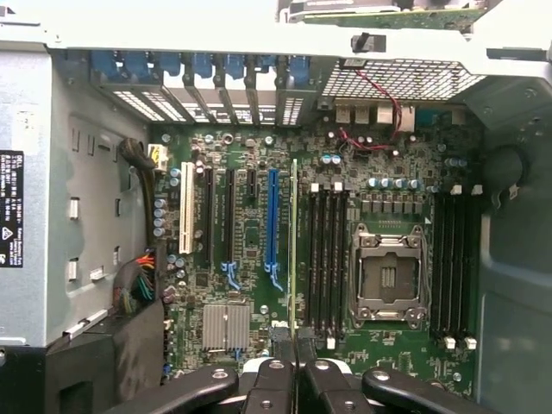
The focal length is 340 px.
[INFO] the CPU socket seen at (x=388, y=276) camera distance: 33.2 cm
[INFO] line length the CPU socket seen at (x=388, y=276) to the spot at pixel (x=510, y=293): 10.2 cm
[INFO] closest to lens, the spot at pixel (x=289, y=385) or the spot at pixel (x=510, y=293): the spot at pixel (x=289, y=385)
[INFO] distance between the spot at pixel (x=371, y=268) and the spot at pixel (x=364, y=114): 14.7 cm
